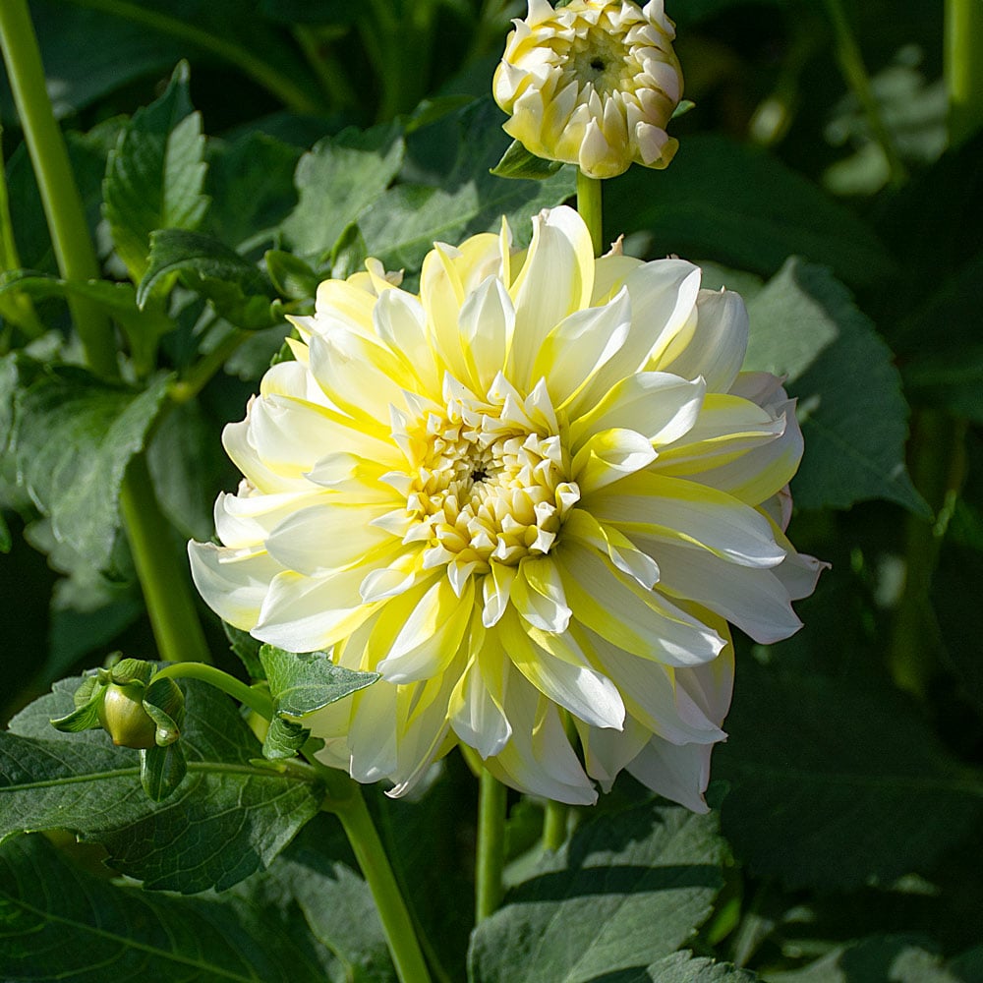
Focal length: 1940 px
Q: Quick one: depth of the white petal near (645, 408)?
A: 48.3 centimetres.
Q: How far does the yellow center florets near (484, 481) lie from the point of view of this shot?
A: 50.3 centimetres.
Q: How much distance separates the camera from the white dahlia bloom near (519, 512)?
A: 49.6 centimetres.
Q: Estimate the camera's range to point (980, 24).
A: 71.5 centimetres.
